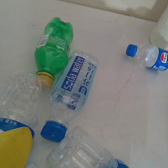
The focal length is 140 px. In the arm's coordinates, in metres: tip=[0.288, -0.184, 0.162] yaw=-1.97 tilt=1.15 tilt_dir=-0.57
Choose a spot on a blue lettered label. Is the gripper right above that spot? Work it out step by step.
Blue lettered label: at (73, 81)
Where the gripper would land: (74, 158)
Error right in the picture ~ -0.014 m
Error up in the picture ~ 0.106 m
Picture right, in the arm's axes = (cos(yaw), sin(yaw)) = (cos(-1.97), sin(-1.97)) = (-0.389, -0.921)
Picture up, in the arm's axes = (-sin(yaw), cos(yaw)) = (0.921, -0.389)
Move = error right * picture right + error up * picture up = -0.014 * (-0.389, -0.921) + 0.106 * (0.921, -0.389) = (0.103, -0.028) m
Target = tip + move = (0.288, -0.184) + (0.103, -0.028) = (0.391, -0.212) m
Length of the move = sqrt(0.103**2 + (-0.028)**2) = 0.107 m
Lined up (within 0.02 m)? 0.107 >= 0.02, so no
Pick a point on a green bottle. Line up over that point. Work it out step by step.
Green bottle: at (52, 49)
Where the gripper would land: (74, 158)
Error right in the picture ~ -0.057 m
Error up in the picture ~ 0.163 m
Picture right, in the arm's axes = (cos(yaw), sin(yaw)) = (cos(-1.97), sin(-1.97)) = (-0.389, -0.921)
Picture up, in the arm's axes = (-sin(yaw), cos(yaw)) = (0.921, -0.389)
Move = error right * picture right + error up * picture up = -0.057 * (-0.389, -0.921) + 0.163 * (0.921, -0.389) = (0.172, -0.011) m
Target = tip + move = (0.288, -0.184) + (0.172, -0.011) = (0.460, -0.195) m
Length of the move = sqrt(0.172**2 + (-0.011)**2) = 0.172 m
Lined up already (within 0.02 m)? 0.172 >= 0.02, so no
